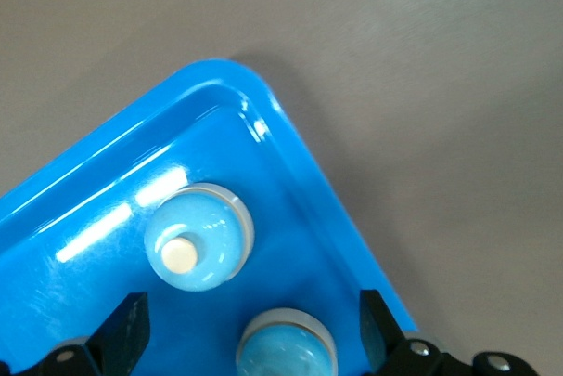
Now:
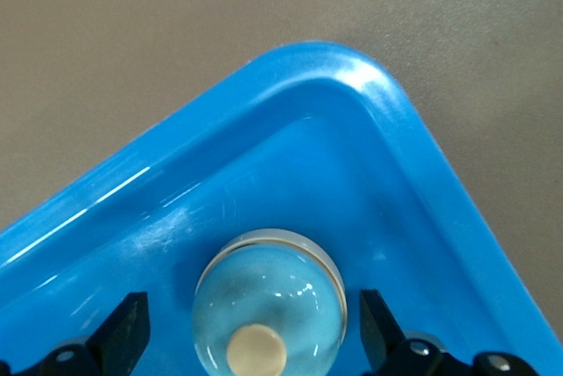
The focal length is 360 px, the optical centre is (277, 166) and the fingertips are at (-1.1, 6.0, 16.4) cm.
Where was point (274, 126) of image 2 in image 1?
[200, 113]
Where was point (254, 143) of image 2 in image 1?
[189, 124]
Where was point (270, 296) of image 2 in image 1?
[194, 224]
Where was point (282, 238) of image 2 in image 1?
[211, 190]
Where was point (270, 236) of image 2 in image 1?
[203, 187]
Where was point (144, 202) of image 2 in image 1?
[120, 161]
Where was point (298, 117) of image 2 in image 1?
[215, 108]
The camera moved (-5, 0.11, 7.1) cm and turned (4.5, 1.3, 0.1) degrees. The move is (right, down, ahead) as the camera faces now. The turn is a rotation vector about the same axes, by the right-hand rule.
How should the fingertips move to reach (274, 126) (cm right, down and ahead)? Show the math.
Match in image 1: (200, 113)
Lens distortion: small
With the camera's turn undone = (200, 113) rotated by (-4.5, -1.3, -0.1) degrees = (192, 142)
Parallax in x = 192 - 274 = -82 px
Pixels from centre = 192 - 277 = -85 px
Depth = (focal length * move right - pixels from centre * move ahead) / parallax = (360 * (-5) - (-85) * 7.1) / (-82) = (-1800 - (-603.5)) / (-82) = -1196.5 / (-82) = 14.6 cm
Right of the camera = (x - centre x) * depth / focal length = (274 - 277) * 14.6 / 360 = -0.1 cm
Down from the camera = (y - centre y) * depth / focal length = (126 - 166) * 14.6 / 360 = -1.6 cm
From the fingertips = (right, down, depth) - fingertips = (-0.1, -1.6, 14.6) - (-1.1, 6.0, 16.4) = (1.0, -7.6, -1.8) cm
Between the fingers? no
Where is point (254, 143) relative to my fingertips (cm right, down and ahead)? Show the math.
Match in image 1: (189, 124)
Lens distortion: small
With the camera's turn undone = (189, 124) rotated by (-4.5, -1.3, -0.1) degrees = (181, 152)
Parallax in x = 181 - 254 = -73 px
Pixels from centre = 181 - 277 = -96 px
Depth = (focal length * move right - pixels from centre * move ahead) / parallax = (360 * (-5) - (-96) * 7.1) / (-73) = (-1800 - (-681.6)) / (-73) = -1118.4 / (-73) = 15.3 cm
Right of the camera = (x - centre x) * depth / focal length = (254 - 277) * 15.3 / 360 = -1.0 cm
Down from the camera = (y - centre y) * depth / focal length = (143 - 166) * 15.3 / 360 = -1.0 cm
From the fingertips = (right, down, depth) - fingertips = (-1.0, -1.0, 15.3) - (-1.1, 6.0, 16.4) = (0.1, -7.0, -1.1) cm
Between the fingers? no
